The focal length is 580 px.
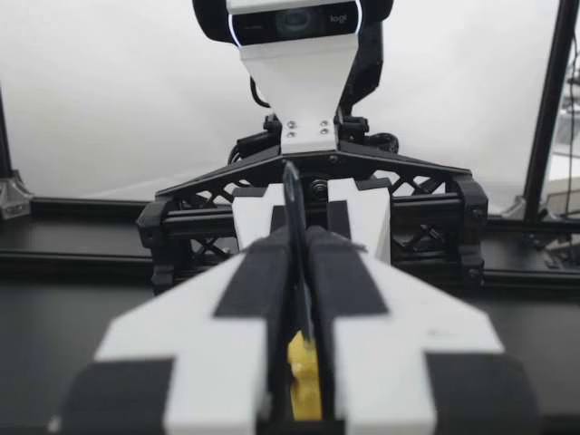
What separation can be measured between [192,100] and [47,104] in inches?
7.66

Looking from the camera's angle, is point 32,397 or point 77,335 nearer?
point 32,397

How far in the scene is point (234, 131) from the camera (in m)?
0.854

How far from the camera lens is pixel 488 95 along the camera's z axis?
30.77 inches

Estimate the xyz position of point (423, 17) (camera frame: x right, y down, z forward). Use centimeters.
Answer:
(15.2, -25.8, 75.7)

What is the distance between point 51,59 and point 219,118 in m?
0.235

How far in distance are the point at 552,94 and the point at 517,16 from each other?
10.9 cm

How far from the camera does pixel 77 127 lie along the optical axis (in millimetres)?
809

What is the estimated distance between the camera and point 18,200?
779 millimetres

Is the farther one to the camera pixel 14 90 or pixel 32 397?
pixel 14 90

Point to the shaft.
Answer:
(292, 204)

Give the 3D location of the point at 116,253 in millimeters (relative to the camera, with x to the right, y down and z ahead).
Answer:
(-228, 46, 690)

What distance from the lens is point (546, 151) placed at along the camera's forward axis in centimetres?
76.9

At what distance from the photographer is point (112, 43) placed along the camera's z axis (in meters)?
0.774

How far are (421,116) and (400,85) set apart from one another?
0.175ft

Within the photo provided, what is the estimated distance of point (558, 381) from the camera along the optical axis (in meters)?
0.499

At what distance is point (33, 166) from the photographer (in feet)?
2.665

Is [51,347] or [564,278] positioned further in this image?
[564,278]
